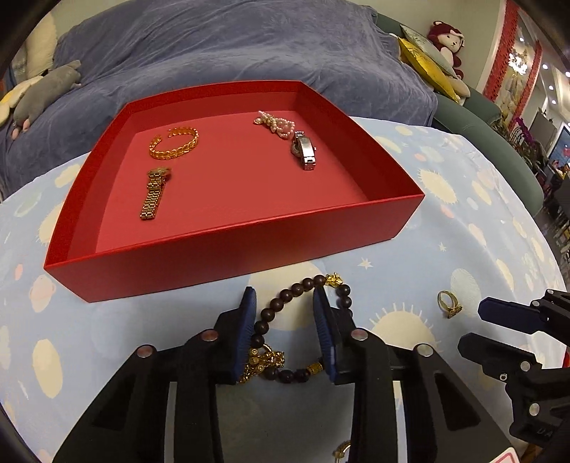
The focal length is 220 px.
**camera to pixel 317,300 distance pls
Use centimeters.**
10.9 cm

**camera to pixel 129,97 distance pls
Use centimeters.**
45.1 cm

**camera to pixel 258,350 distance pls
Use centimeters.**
10.8 cm

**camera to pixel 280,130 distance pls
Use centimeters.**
22.8 cm

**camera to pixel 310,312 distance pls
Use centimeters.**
12.5 cm

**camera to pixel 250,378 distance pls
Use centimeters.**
9.9 cm

